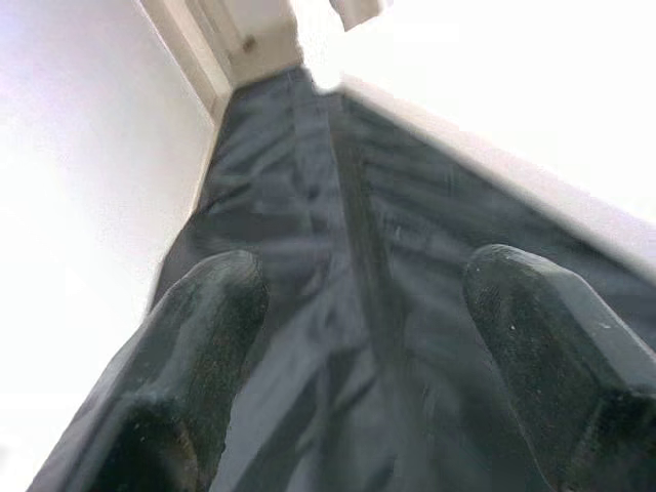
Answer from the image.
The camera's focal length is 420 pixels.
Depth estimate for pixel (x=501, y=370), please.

85 millimetres

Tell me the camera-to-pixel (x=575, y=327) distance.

63 millimetres

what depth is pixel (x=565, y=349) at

63 millimetres

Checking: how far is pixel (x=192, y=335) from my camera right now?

65 millimetres

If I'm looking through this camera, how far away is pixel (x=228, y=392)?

76 millimetres

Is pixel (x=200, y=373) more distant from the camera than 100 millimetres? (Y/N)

N

